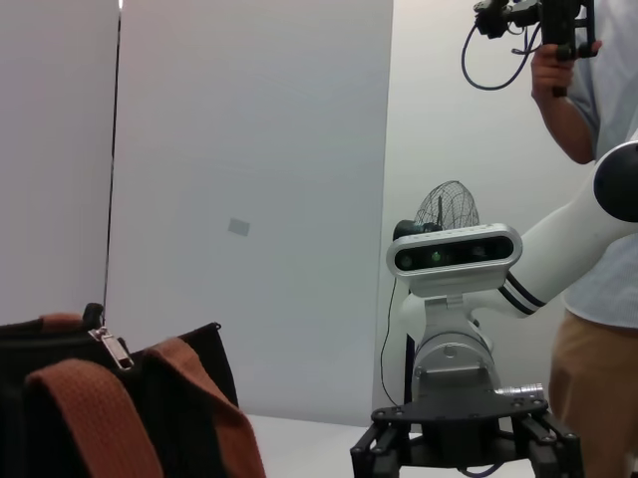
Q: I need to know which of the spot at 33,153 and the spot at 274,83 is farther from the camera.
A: the spot at 274,83
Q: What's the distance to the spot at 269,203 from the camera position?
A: around 0.85 m
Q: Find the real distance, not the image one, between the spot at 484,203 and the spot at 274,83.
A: around 1.78 m
